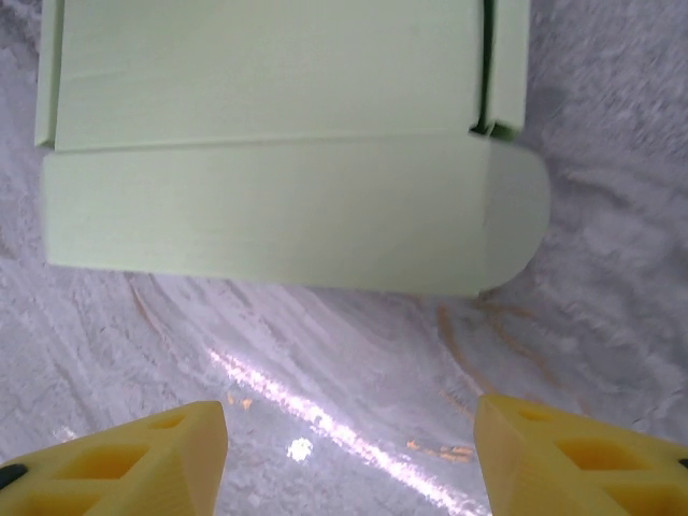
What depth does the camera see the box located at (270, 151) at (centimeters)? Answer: 11.8 centimeters
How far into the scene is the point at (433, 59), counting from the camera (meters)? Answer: 0.104 meters
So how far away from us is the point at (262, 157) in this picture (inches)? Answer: 4.7 inches
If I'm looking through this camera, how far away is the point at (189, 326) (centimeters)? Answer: 17.8 centimeters
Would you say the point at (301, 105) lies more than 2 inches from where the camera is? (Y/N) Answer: Y
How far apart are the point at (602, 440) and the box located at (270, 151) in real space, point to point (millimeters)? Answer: 101 millimeters
